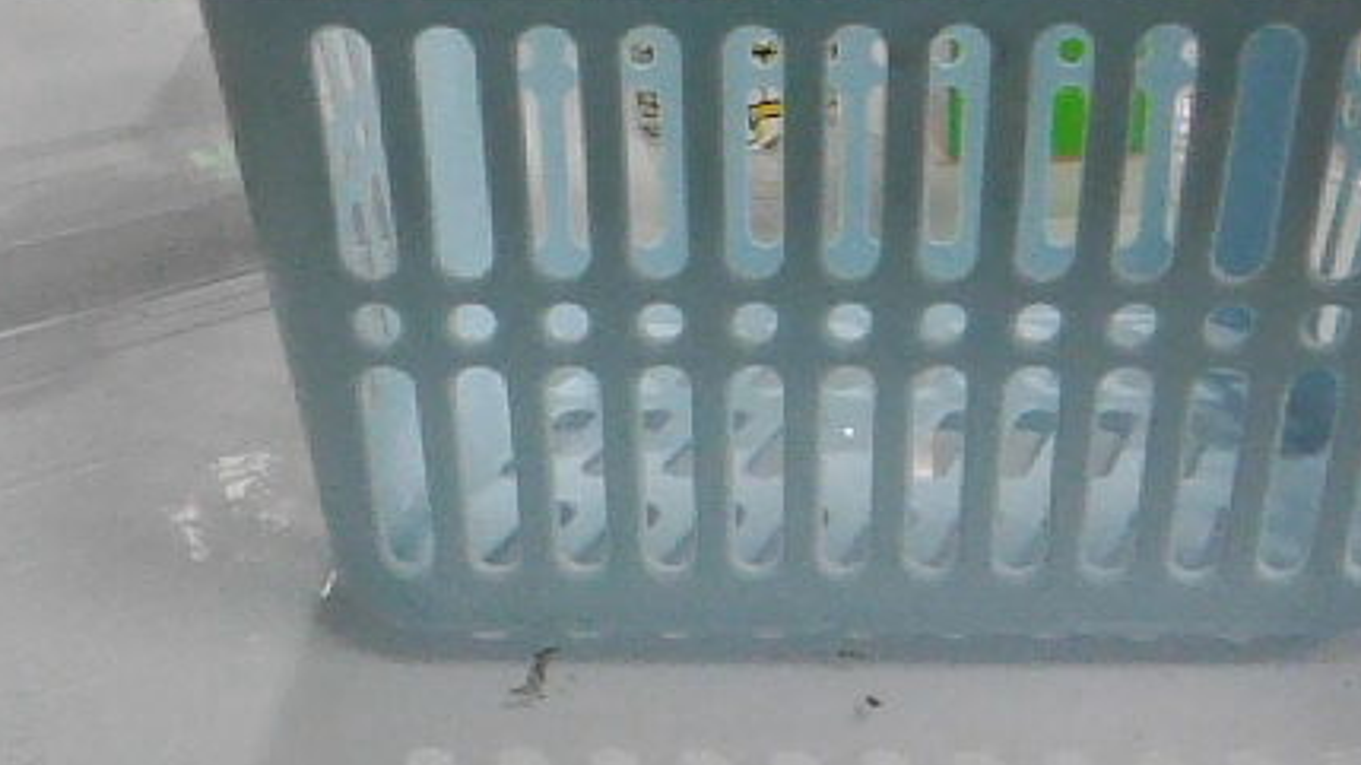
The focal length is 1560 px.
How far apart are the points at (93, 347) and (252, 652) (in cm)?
18.0
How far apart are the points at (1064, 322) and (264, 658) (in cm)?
19.9
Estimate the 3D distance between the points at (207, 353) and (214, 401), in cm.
3.3
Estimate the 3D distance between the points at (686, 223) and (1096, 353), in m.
0.087
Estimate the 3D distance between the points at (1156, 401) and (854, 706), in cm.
9.5
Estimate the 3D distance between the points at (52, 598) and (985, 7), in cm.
26.8
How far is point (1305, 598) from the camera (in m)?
0.346
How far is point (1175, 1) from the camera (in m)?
0.283
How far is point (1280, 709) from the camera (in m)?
0.344
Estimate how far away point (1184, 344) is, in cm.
31.5
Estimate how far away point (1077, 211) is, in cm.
30.0
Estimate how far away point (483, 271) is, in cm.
31.0
